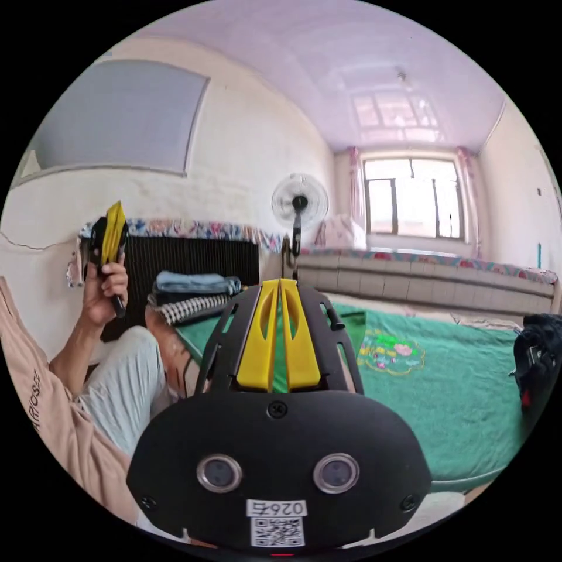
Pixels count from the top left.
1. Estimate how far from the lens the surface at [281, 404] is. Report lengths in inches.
2
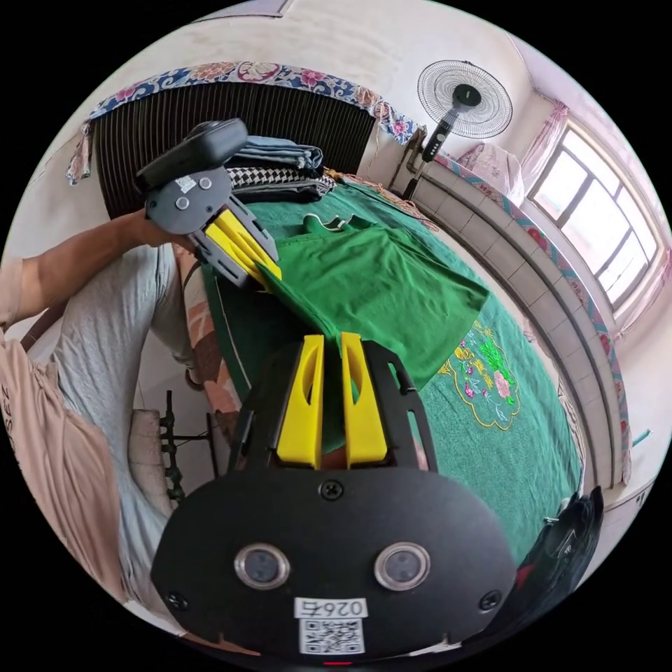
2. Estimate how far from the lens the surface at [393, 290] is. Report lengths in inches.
19
